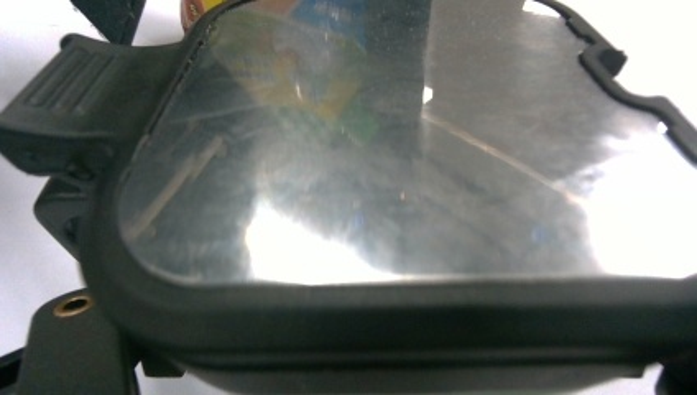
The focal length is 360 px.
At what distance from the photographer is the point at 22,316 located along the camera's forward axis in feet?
0.38

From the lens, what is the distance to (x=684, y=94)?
0.19 meters

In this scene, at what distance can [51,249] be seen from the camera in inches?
5.43

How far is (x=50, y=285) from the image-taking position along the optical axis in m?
0.13

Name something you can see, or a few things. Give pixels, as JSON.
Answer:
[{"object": "black-framed see-through lid", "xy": [395, 148]}]
